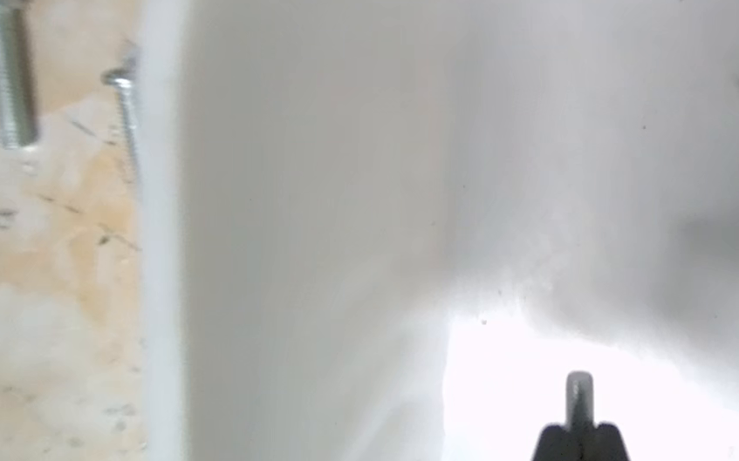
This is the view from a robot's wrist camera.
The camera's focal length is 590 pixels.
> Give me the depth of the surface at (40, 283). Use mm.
Depth: 172 mm.
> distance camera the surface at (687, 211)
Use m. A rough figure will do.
That's 0.11 m.
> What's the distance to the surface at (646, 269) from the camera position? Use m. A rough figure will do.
Close to 0.12 m.
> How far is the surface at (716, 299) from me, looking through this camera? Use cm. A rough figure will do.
Approximately 11 cm.
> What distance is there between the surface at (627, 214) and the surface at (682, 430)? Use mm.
Estimated: 46 mm.
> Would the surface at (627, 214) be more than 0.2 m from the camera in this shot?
no
